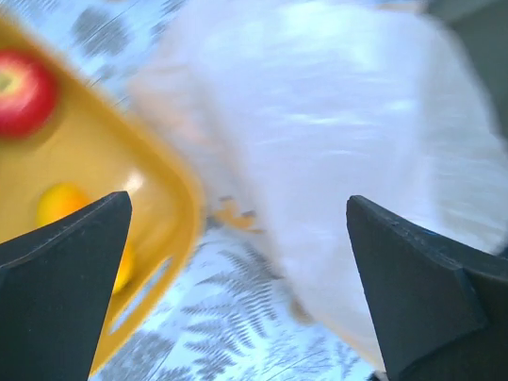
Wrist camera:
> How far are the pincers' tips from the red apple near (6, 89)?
27.3 cm.
